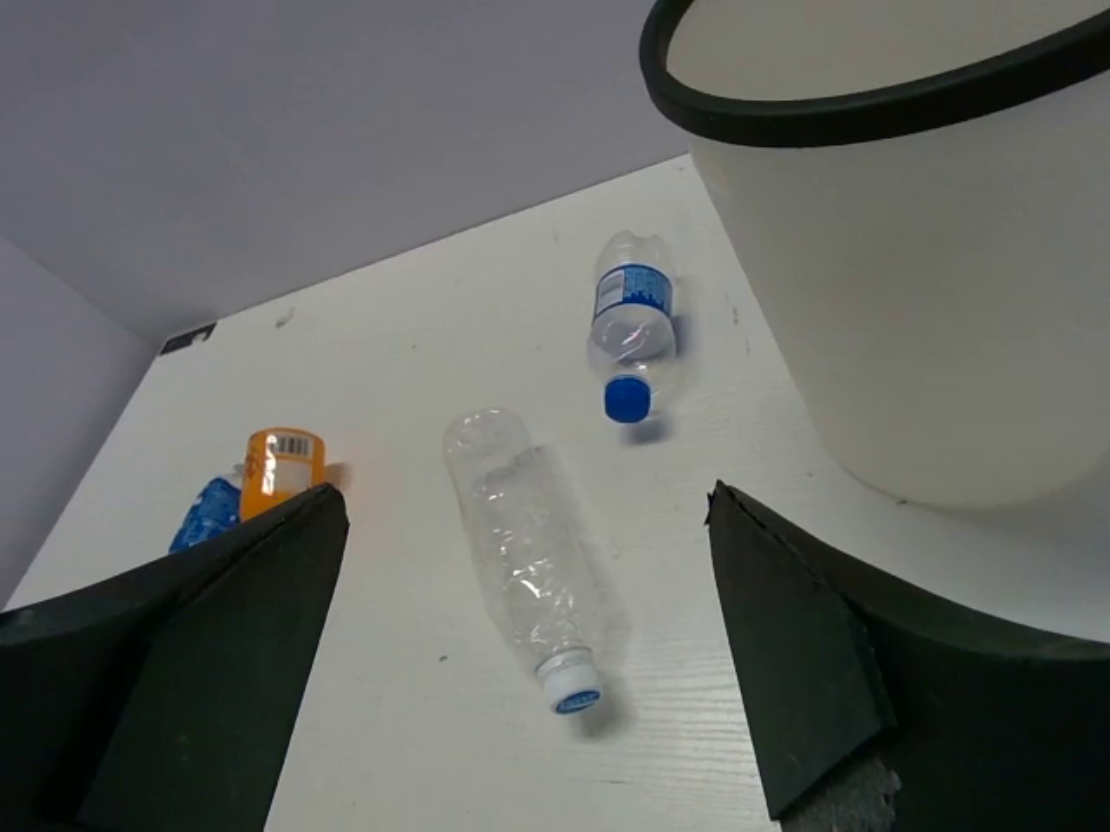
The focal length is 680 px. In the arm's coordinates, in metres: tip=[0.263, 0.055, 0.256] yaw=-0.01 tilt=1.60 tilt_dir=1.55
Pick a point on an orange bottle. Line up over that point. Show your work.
Orange bottle: pixel (283, 467)
Going straight down, the gripper lands at: (783, 770)
Gap right in the image ≈ -0.333 m
Gap up in the image ≈ 0.245 m
Image right, in the arm's axes = (cos(yaw), sin(yaw)) = (cos(-0.01), sin(-0.01)) = (1.000, -0.010)
Image up, in the arm's axes = (-sin(yaw), cos(yaw)) = (0.010, 1.000)
Move = gap right * image right + gap up * image up = -0.333 * (1.000, -0.010) + 0.245 * (0.010, 1.000) = (-0.331, 0.248) m
Goal = tip + move = (0.263, 0.055) + (-0.331, 0.248) = (-0.068, 0.303) m
Length of the move = sqrt((-0.331)^2 + 0.248^2) = 0.414 m
Lined up before the move (within 0.02 m)? 0.414 >= 0.02, so no
